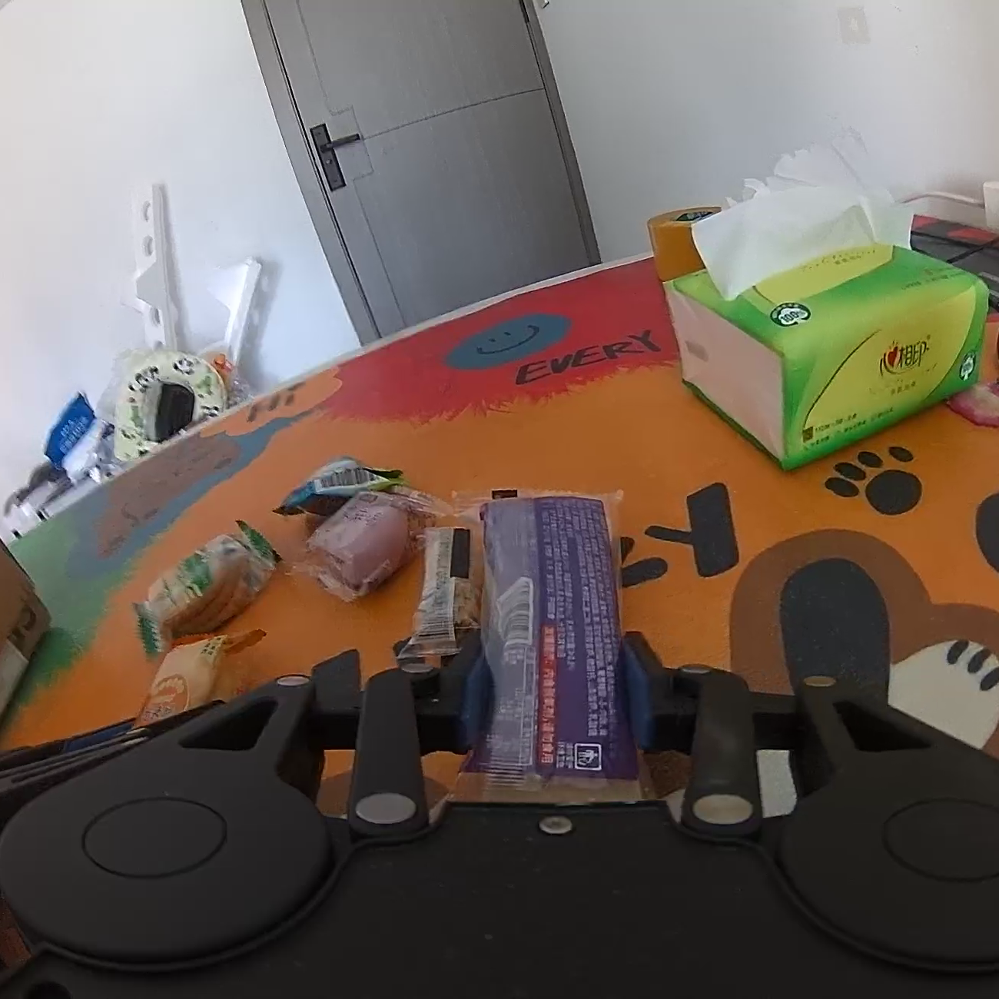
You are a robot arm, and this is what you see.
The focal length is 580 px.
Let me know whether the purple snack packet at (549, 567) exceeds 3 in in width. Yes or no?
No
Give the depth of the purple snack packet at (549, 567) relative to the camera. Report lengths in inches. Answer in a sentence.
From the viewpoint of this photo, the purple snack packet at (549, 567) is 5.9 in away.
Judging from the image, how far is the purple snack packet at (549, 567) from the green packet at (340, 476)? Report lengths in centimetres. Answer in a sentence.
Measured in 3D, the distance from the purple snack packet at (549, 567) to the green packet at (340, 476) is 14.7 cm.
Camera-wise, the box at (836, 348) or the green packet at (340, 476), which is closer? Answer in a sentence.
Looking at the box at (836, 348) and the green packet at (340, 476), the camera sits closer to the box.
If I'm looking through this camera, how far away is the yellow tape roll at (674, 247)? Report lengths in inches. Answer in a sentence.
The camera is separated from the yellow tape roll at (674, 247) by 16.3 in.
